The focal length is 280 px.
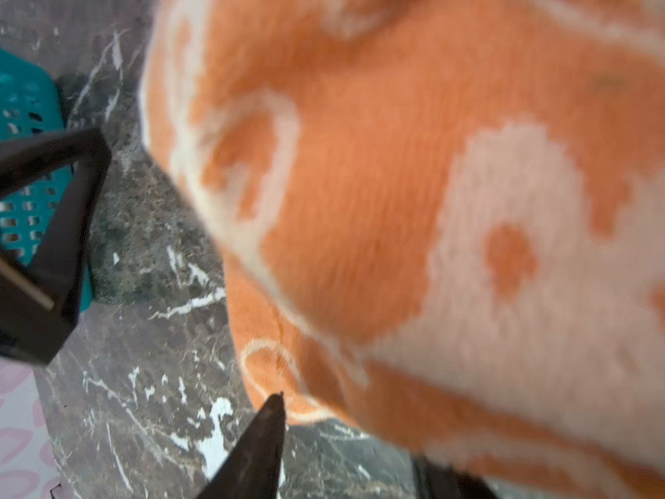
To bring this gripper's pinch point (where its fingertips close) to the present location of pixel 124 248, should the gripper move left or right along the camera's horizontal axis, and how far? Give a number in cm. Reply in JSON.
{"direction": "left", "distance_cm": 16.8}

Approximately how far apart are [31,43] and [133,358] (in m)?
0.279

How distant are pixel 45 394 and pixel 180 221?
19.34 inches

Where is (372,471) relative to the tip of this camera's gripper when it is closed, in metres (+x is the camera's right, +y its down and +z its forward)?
(0.016, 0.048, 0.037)

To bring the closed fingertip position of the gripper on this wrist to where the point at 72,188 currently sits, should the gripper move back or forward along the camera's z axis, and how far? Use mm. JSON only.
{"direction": "forward", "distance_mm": 29}

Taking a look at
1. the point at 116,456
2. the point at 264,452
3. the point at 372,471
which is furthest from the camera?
the point at 116,456

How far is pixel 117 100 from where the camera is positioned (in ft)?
0.658

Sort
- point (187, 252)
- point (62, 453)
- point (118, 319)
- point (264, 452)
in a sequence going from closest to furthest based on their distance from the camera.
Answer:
point (264, 452)
point (187, 252)
point (118, 319)
point (62, 453)

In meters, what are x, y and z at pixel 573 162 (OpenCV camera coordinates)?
(0.043, -0.014, 0.047)

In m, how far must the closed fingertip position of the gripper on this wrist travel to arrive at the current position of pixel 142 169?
0.198

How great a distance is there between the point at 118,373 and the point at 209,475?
0.453 ft

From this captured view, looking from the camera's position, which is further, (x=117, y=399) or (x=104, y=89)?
(x=117, y=399)

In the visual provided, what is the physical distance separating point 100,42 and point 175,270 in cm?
15.7

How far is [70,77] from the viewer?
233mm

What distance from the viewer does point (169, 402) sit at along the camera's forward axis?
23.3 centimetres

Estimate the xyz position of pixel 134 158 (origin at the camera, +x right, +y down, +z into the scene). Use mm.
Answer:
(-138, -60, 202)

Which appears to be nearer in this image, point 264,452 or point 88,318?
point 264,452

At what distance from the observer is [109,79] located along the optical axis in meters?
0.202

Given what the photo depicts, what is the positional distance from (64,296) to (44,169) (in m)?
0.044

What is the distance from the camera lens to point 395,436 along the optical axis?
83mm

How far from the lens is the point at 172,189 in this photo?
0.600 feet

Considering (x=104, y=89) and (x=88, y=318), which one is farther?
(x=88, y=318)

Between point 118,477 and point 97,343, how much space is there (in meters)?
0.158

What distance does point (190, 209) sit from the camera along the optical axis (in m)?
0.176

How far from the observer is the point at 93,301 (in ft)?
0.933

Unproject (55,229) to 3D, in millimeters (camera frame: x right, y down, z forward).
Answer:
(-112, -8, 119)

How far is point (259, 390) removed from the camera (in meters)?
0.151
